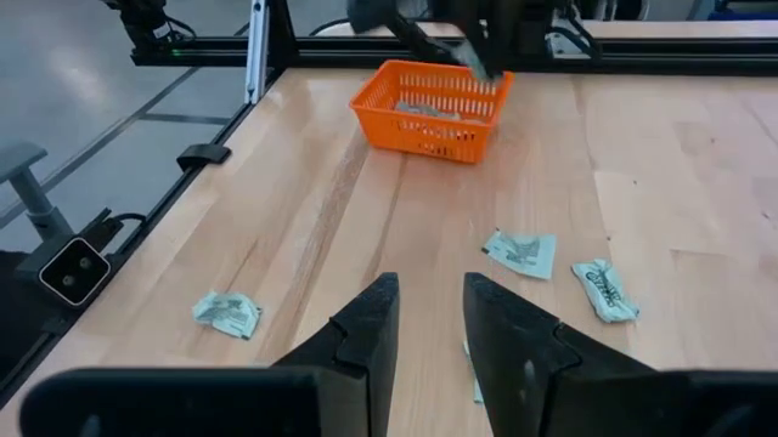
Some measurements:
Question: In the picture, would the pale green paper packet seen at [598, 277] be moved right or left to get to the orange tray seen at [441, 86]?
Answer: left

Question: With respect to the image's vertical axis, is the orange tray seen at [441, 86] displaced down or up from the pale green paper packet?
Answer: up

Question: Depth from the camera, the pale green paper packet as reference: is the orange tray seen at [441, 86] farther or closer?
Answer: farther

